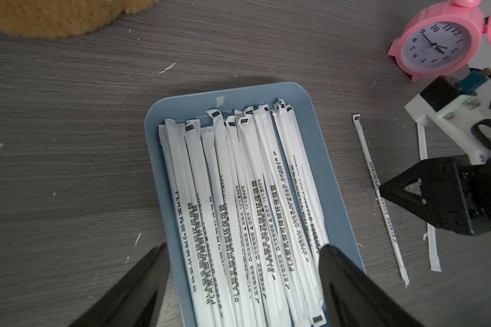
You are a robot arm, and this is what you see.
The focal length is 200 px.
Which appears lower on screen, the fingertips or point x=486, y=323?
point x=486, y=323
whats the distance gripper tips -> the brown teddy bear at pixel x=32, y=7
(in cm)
about 24.8 cm
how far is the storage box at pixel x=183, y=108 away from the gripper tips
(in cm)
about 15.4 cm
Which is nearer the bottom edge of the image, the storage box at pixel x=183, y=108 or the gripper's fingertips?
the gripper's fingertips
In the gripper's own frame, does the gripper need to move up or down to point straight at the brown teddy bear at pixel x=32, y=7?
up
